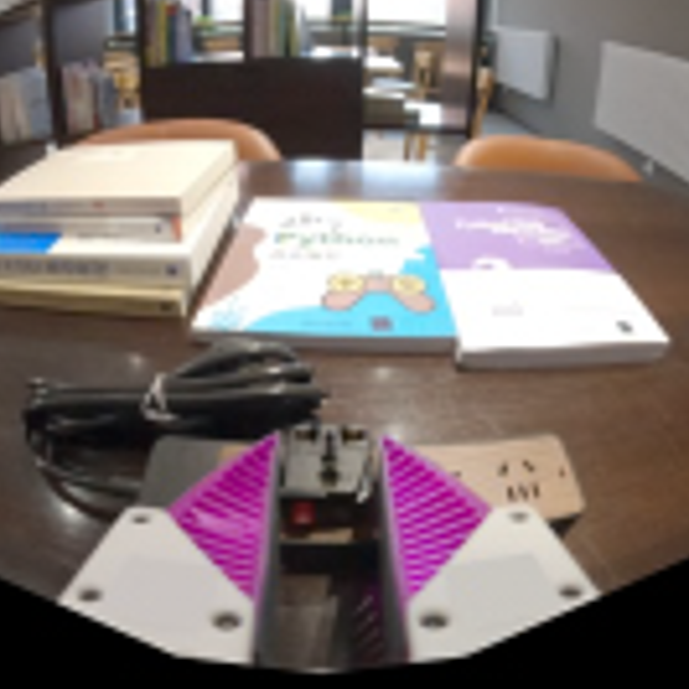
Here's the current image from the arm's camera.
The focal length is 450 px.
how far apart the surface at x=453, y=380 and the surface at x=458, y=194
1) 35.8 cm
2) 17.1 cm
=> 1
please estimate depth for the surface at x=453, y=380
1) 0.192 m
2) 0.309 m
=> 2
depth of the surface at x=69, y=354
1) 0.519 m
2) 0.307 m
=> 2
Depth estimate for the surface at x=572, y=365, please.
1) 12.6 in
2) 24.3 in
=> 1
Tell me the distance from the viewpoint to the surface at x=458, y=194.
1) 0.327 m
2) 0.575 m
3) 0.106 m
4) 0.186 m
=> 2
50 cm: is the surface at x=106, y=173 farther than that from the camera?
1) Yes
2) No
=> 2
